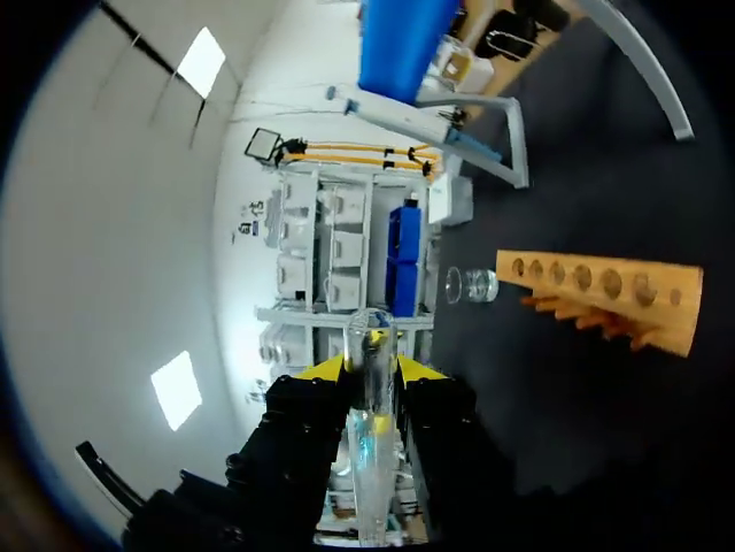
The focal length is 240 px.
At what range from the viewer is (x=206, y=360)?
2.108 metres

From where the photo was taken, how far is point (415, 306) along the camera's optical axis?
186.9cm

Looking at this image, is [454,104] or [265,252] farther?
[265,252]

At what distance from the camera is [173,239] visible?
5.327ft

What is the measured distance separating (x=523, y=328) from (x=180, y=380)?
2.545 m

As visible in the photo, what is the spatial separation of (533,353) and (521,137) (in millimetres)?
334

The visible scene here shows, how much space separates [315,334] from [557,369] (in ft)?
7.078

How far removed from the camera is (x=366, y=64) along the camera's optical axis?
0.590 feet

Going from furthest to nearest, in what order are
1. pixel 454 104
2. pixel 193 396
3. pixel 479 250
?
pixel 193 396 → pixel 479 250 → pixel 454 104

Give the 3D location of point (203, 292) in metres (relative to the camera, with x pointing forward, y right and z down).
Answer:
(2.167, -1.834, 0.263)

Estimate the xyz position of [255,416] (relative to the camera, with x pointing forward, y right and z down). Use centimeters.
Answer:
(248.9, -154.5, 195.7)

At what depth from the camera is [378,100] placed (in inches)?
8.73

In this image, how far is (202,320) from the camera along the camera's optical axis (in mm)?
2121

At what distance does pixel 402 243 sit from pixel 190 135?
87.01 inches

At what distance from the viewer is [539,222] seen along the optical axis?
0.934ft

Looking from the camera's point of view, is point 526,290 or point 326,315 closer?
point 526,290

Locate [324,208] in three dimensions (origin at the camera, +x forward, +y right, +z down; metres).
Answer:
(2.117, -0.434, -0.539)

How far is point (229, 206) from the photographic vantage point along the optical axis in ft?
7.323

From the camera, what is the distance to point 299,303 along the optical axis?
2.136 m

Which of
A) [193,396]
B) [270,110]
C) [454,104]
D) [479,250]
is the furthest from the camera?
[270,110]

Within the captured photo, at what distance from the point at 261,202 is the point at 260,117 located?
40.97 inches

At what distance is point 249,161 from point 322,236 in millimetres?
1212

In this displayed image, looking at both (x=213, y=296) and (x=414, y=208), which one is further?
(x=213, y=296)
